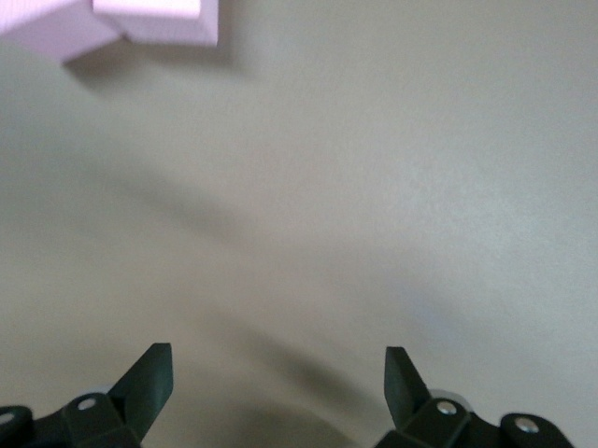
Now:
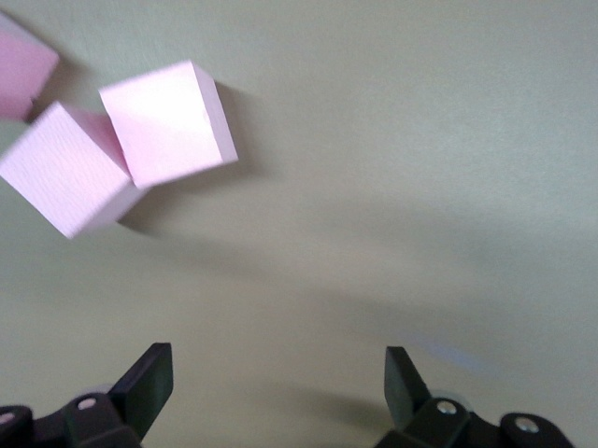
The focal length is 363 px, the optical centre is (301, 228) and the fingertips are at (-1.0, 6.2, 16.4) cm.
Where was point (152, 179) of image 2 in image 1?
[115, 7]
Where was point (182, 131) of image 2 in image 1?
out of view
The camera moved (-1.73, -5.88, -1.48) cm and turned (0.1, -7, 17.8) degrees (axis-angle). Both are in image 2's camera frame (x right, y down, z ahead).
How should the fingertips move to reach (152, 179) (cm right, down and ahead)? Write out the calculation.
Same point in image 1: (115, 7)
Lens distortion: small
Corrected for the turn = (115, 7) rotated by (-0.1, 7, -17.8) degrees = (114, 78)
Parallax in y = 78 - 179 = -101 px
Pixels from centre = 78 - 228 = -150 px
Depth = (focal length * move down - pixels from centre * move ahead) / parallax = (363 * (-5.88) - (-150) * (-1.48)) / (-101) = (-2134.44 - 222) / (-101) = -2356.44 / (-101) = 23.3 cm
Right of the camera = (x - centre x) * depth / focal length = (152 - 301) * 23.3 / 363 = -9.6 cm
Down from the camera = (y - centre y) * depth / focal length = (179 - 228) * 23.3 / 363 = -3.1 cm
From the fingertips = (right, down, depth) - fingertips = (-9.6, -3.1, 23.3) - (-1.0, 6.2, 16.4) = (-8.6, -9.3, 6.9) cm
Would the fingertips close on that exact spot? no
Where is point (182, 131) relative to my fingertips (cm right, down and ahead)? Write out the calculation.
Same point in image 1: out of view, so can't triangulate
Depth: about 22.4 cm
Right of the camera = (x - centre x) * depth / focal length = (182 - 301) * 22.4 / 363 = -7.3 cm
Down from the camera = (y - centre y) * depth / focal length = (131 - 228) * 22.4 / 363 = -6.0 cm
From the fingertips = (right, down, depth) - fingertips = (-7.3, -6.0, 22.4) - (-1.0, 6.2, 16.4) = (-6.3, -12.2, 6.0) cm
Would the fingertips close on that exact spot? no
